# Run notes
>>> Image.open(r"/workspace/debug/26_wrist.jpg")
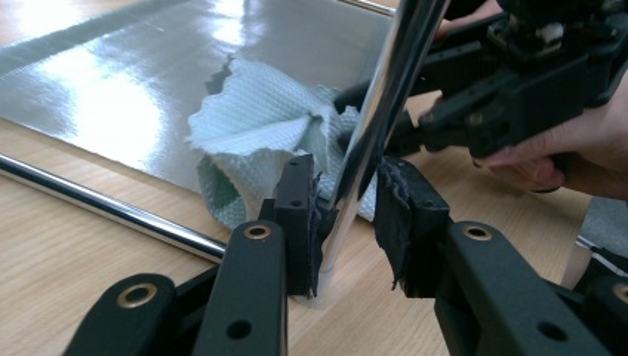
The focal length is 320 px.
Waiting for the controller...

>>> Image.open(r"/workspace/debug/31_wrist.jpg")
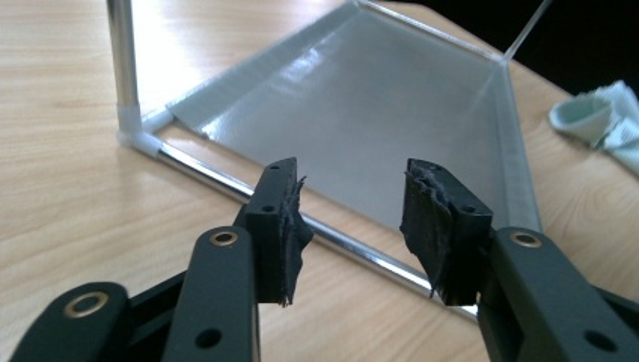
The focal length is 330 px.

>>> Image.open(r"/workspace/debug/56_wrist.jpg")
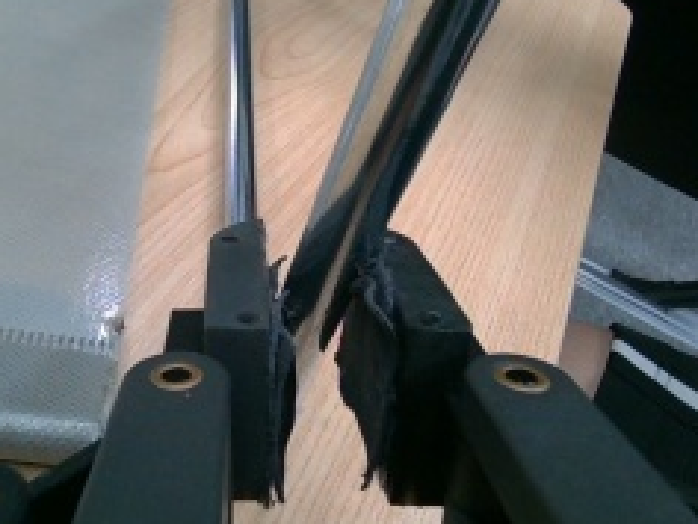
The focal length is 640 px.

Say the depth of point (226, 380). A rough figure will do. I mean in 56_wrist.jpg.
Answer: 0.07 meters
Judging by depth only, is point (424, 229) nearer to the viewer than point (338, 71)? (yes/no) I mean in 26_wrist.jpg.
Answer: Yes
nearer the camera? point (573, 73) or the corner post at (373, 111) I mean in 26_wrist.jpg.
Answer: The corner post at (373, 111)
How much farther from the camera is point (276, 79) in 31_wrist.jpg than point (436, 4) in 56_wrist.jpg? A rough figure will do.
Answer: 0.22 meters
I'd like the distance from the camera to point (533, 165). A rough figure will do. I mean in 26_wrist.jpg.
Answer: 0.18 meters
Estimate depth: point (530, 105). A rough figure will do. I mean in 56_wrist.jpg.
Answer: 0.30 meters
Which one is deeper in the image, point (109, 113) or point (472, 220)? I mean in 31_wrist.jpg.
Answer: Point (109, 113)
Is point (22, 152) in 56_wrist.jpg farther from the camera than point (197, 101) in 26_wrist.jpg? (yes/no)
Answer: No
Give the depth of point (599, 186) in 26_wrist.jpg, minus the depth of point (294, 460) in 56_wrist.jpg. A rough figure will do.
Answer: 0.05 meters
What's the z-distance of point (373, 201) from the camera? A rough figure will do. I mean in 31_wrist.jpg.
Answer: 0.21 meters
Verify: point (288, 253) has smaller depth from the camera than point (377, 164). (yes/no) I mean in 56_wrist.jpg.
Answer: No
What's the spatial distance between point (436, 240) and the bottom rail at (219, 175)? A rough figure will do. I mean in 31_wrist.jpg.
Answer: 0.14 meters
